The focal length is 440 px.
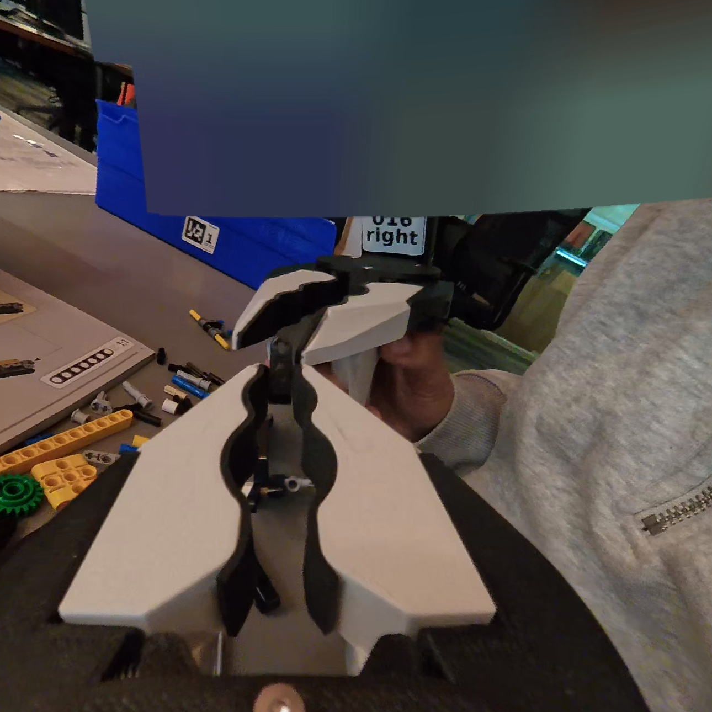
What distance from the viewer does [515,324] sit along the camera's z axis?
15.213 ft

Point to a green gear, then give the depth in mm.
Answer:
(11,494), 154 mm

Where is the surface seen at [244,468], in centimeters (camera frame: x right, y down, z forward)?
(-2.7, 2.6, 9.6)

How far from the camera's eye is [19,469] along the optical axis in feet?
0.549

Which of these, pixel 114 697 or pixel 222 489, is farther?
pixel 222 489

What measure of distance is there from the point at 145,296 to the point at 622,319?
0.338m

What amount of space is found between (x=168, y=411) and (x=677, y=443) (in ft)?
0.836

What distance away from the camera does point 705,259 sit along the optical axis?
0.749ft

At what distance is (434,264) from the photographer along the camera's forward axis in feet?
8.525

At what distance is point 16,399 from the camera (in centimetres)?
19.7

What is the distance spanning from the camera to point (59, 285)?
0.316 meters

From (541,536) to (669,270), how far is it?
15.0 centimetres

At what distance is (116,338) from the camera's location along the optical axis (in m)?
0.286

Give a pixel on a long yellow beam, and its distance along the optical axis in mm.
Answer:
[32, 455], 176 mm

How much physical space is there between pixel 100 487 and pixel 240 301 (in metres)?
0.397

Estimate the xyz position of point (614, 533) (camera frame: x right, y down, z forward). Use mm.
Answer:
(120, 88, 228)

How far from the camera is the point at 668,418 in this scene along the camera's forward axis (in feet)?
0.725

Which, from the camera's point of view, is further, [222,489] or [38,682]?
[222,489]
